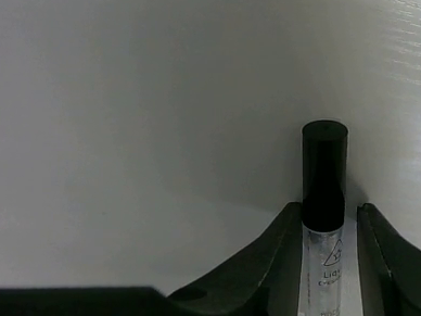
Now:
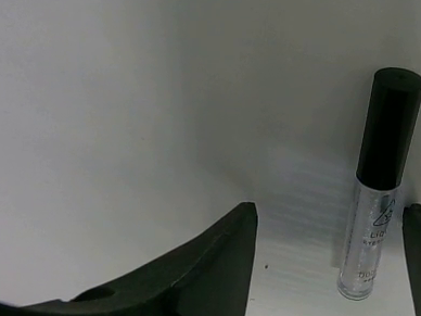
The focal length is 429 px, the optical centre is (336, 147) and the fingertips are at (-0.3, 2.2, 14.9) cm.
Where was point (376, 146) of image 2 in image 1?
[314, 192]
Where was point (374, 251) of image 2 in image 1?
[333, 289]
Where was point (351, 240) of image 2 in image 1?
[309, 283]
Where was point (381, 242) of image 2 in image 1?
[338, 279]
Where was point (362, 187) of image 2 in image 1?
[310, 232]
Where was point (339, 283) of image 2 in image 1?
out of view
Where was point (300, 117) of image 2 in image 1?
[244, 175]
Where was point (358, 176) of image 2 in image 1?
[305, 223]
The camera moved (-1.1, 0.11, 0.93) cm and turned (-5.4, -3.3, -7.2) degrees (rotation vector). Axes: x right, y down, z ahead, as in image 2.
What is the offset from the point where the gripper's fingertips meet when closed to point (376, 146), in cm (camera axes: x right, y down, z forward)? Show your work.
Match in image 1: (314, 192)
Lens distortion: small
Corrected for the turn = (314, 192) rotated by (5.4, 3.3, 7.2) degrees = (336, 150)
Shift in x = 336 − 376 = -40 px
Pixels from centre = 336 − 336 = 0 px
Depth = (focal length × move right − pixels from centre × move ahead) ÷ shift = (429 × (-1.1) − 0 × 0.93) ÷ (-40) = (-471.9 − 0) ÷ (-40) = -471.9 ÷ (-40) = 11.8 cm
Right of the camera = (x − centre x) × depth ÷ focal length = (376 − 336) × 11.8 ÷ 429 = 1.1 cm
Down from the camera = (y − centre y) × depth ÷ focal length = (146 − 147) × 11.8 ÷ 429 = 0.0 cm
Offset = (right, down, depth) − fingertips = (1.1, 0.0, 11.8) − (-0.3, 2.2, 14.9) = (1.4, -2.2, -3.1) cm
Between the fingers? no
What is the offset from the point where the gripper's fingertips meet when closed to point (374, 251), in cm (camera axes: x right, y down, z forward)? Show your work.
Match in image 1: (333, 289)
Lens distortion: small
Corrected for the turn = (333, 289) rotated by (5.4, 3.3, 7.2) degrees = (343, 246)
Shift in x = 343 − 374 = -31 px
Pixels from centre = 343 − 336 = 7 px
Depth = (focal length × move right − pixels from centre × move ahead) ÷ shift = (429 × (-1.1) − 7 × 0.93) ÷ (-31) = (-471.9 − 6.51) ÷ (-31) = -478.41 ÷ (-31) = 15.4 cm
Right of the camera = (x − centre x) × depth ÷ focal length = (374 − 336) × 15.4 ÷ 429 = 1.4 cm
Down from the camera = (y − centre y) × depth ÷ focal length = (251 − 147) × 15.4 ÷ 429 = 3.7 cm
Offset = (right, down, depth) − fingertips = (1.4, 3.7, 15.4) − (-0.3, 2.2, 14.9) = (1.7, 1.5, 0.5) cm
Between the fingers? maybe
